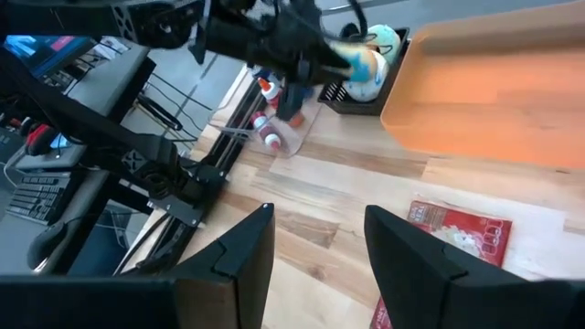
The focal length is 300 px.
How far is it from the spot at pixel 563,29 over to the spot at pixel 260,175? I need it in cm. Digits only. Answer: 48.3
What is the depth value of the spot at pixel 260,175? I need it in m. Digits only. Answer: 0.570
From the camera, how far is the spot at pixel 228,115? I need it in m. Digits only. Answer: 0.718
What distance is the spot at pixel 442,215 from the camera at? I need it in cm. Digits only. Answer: 34.8
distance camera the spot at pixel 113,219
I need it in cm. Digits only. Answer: 146.5
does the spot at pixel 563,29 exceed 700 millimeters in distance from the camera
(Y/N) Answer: N
